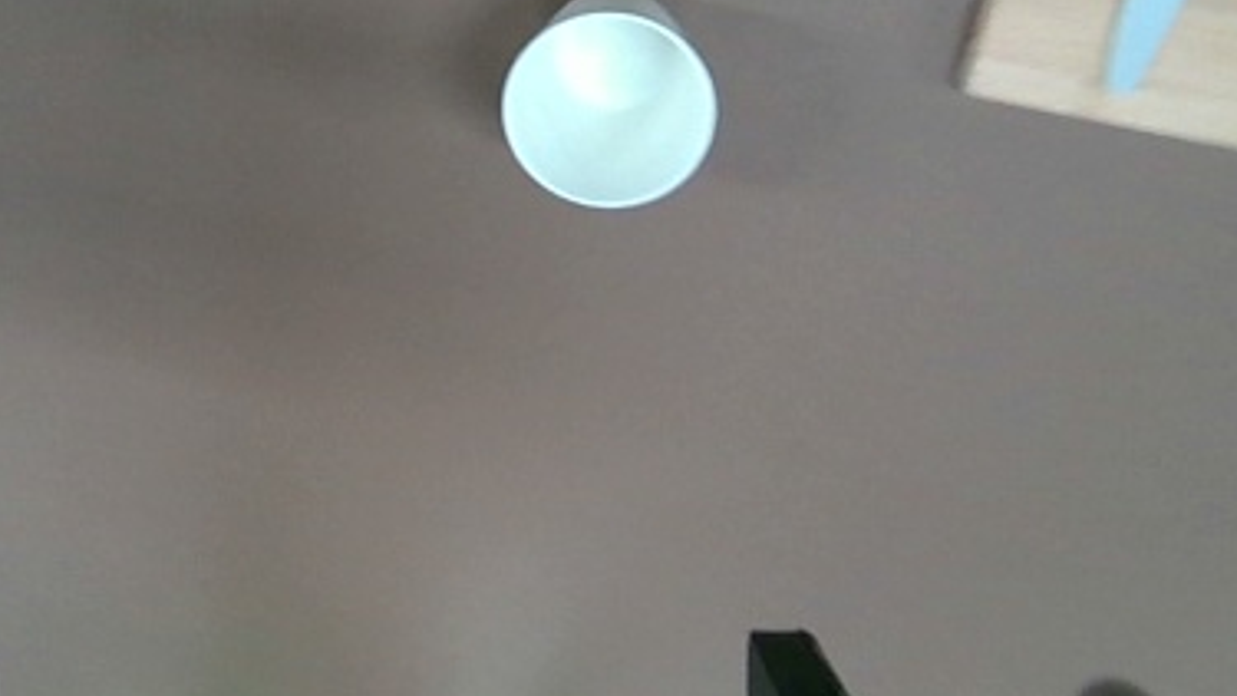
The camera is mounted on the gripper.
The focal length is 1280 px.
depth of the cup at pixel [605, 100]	49.3 cm.
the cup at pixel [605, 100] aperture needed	7.7 cm.
